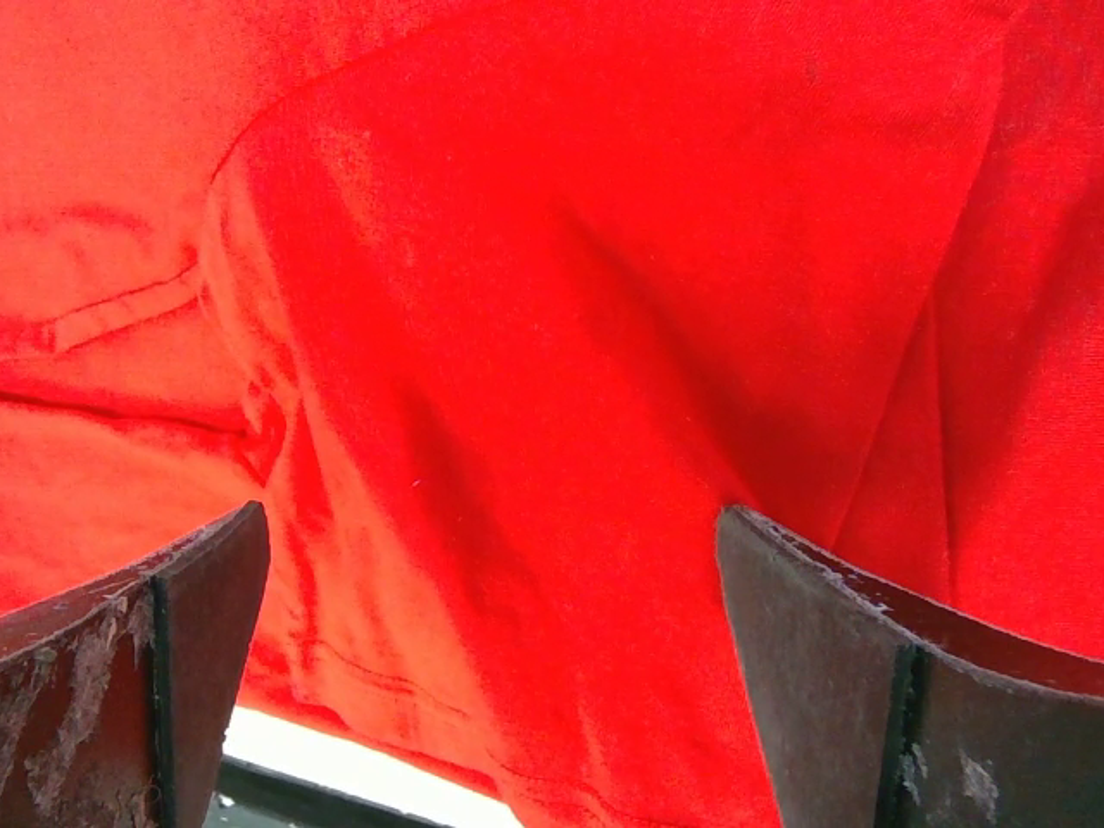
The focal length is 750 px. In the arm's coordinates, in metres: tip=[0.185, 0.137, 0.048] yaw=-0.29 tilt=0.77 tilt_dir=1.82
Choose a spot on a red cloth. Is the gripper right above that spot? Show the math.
Red cloth: at (502, 280)
Where the gripper would land: (559, 475)
Offset right in the image ≈ -0.014 m
Offset up in the image ≈ 0.046 m
Image right, in the arm's axes = (cos(yaw), sin(yaw)) = (cos(-0.29), sin(-0.29)) = (0.958, -0.286)
Image up, in the arm's axes = (-sin(yaw), cos(yaw)) = (0.286, 0.958)
Move = offset right × image right + offset up × image up = -0.014 × (0.958, -0.286) + 0.046 × (0.286, 0.958) = (0.000, 0.048) m
Goal = tip + move = (0.185, 0.137) + (0.000, 0.048) = (0.185, 0.185) m
Distance to move = √(0.000² + 0.048²) = 0.048 m
Lined up (within 0.02 m)? 0.048 ≥ 0.02, so no
